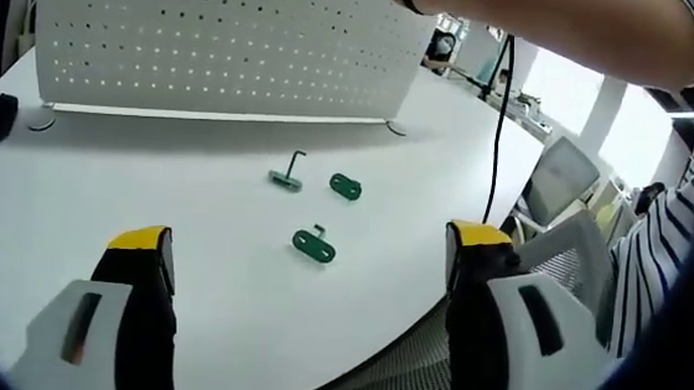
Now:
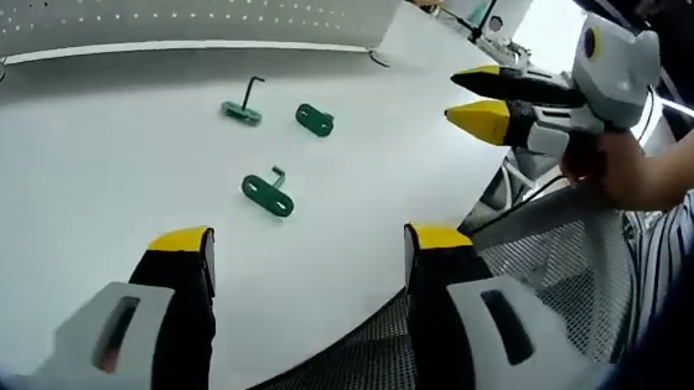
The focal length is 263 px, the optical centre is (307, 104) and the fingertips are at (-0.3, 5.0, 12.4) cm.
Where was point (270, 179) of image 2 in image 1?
[315, 234]
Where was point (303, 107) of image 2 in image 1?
[335, 175]
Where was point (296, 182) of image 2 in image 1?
[335, 236]
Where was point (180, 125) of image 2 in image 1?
[231, 189]
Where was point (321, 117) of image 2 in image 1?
[351, 183]
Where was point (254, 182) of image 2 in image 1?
[303, 236]
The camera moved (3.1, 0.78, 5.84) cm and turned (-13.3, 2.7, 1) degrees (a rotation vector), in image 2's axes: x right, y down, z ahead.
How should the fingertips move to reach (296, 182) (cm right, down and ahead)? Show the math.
In image 1: (335, 236)
Lens distortion: too large to triangulate
Depth by eye ≈ 23.1 cm
Right of the camera ≈ -1.0 cm
Down from the camera ≈ 7.1 cm
Offset = (right, down, depth) - fingertips = (-1.0, 7.1, 23.1) - (-0.3, 5.0, 12.4) = (-0.7, 2.1, 10.7) cm
If I closed now, would that point be between the fingertips? no
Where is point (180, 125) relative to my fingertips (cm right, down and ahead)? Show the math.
In image 1: (231, 189)
Lens distortion: too large to triangulate
Depth by eye ≈ 23.1 cm
Right of the camera ≈ -12.2 cm
Down from the camera ≈ 2.0 cm
Offset = (right, down, depth) - fingertips = (-12.2, 2.0, 23.1) - (-0.3, 5.0, 12.4) = (-11.9, -3.0, 10.7) cm
If I closed now, would that point be between the fingertips? no
